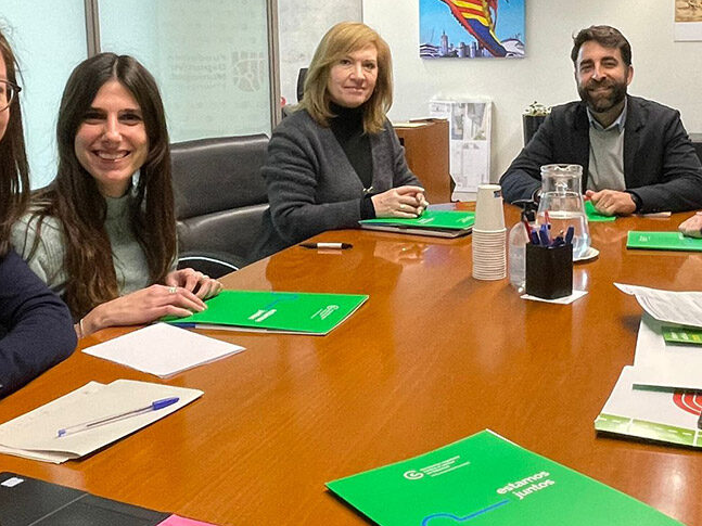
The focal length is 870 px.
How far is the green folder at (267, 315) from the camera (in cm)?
165.1
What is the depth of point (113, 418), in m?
1.148
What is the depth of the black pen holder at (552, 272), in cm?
172.9
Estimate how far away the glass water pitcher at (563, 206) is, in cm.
200.2
